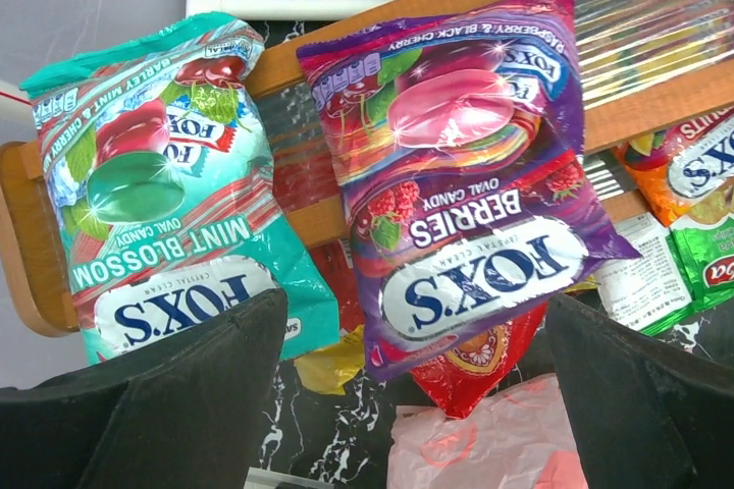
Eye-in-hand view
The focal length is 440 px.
Would the gripper still be short of the teal packet @ 181,243 after advancing 3 inches in the direction it points? Return a boolean. Answer: False
Would the hand remain short of the purple packet @ 449,92 following a 4.1 inches forward move along its axis? Return a boolean. Answer: False
Sideways adjustment for the purple packet @ 449,92? Reply in plain English. Answer: It's 0.5 inches to the right.
